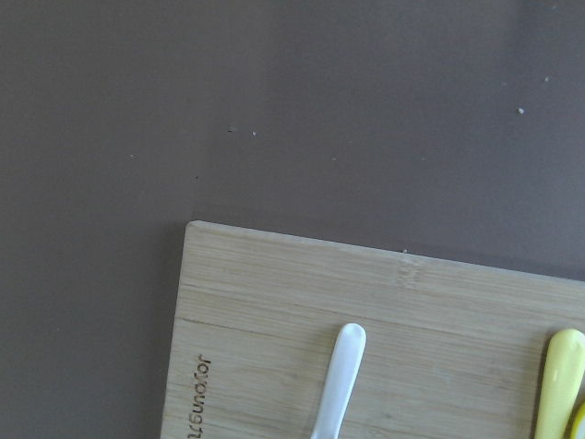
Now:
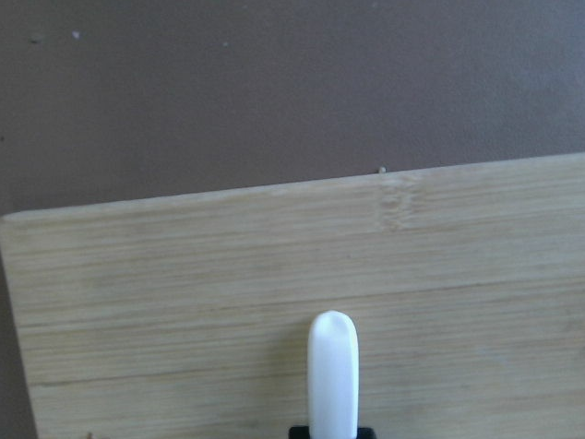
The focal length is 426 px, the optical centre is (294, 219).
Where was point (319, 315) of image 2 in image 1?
[348, 323]
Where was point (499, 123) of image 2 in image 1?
[480, 242]
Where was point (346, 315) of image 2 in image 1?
[362, 328]
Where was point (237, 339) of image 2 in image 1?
[298, 324]
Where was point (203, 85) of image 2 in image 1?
[316, 177]
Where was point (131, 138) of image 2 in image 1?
[267, 196]
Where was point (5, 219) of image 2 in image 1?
[192, 223]
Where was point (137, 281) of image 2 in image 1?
[253, 277]
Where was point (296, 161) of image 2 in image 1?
[356, 233]
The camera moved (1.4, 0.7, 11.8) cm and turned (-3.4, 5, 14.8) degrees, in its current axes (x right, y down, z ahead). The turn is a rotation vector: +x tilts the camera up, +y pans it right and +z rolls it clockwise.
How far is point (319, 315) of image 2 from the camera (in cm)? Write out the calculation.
Match in image 1: (348, 323)
Lens distortion: small
Without the rotation = (348, 323) rotated by (3.4, -5, -14.8) degrees = (332, 284)
Parallax in y = 284 - 315 = -31 px
Pixels from centre = 284 - 219 = 65 px
Depth = (focal length × move down - pixels from centre × move ahead) / parallax = (426 × 0.7 - 65 × 11.8) / (-31) = (298.2 - 767) / (-31) = -468.8 / (-31) = 15.1 cm
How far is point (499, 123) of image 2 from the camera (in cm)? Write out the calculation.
Match in image 1: (480, 242)
Lens distortion: small
Without the rotation = (480, 242) rotated by (3.4, -5, -14.8) degrees = (434, 175)
Parallax in x = 434 - 499 = -65 px
Pixels from centre = 434 - 294 = 140 px
Depth = (focal length × move right - pixels from centre × move ahead) / parallax = (426 × 1.4 - 140 × 11.8) / (-65) = (596.4 - 1652) / (-65) = -1055.6 / (-65) = 16.2 cm
